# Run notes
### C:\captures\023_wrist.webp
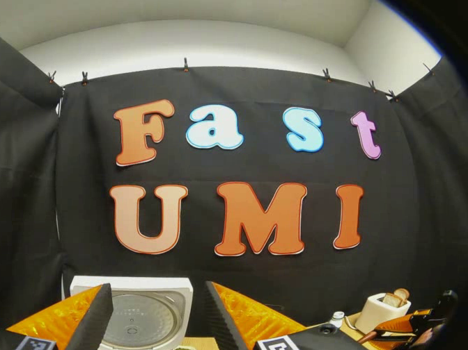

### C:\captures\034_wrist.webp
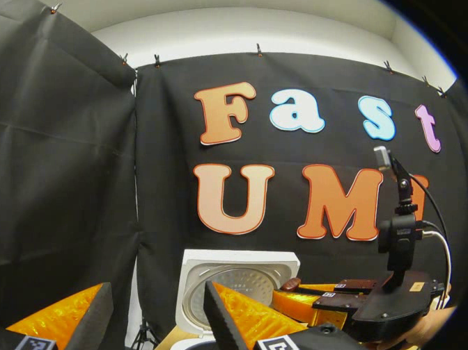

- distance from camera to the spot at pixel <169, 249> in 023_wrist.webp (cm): 85.6
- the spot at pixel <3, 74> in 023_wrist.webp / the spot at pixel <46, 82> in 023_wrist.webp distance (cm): 35.3
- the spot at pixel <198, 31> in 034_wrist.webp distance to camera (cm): 116.5
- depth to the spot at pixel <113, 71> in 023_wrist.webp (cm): 107.8
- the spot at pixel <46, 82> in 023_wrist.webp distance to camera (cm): 75.4
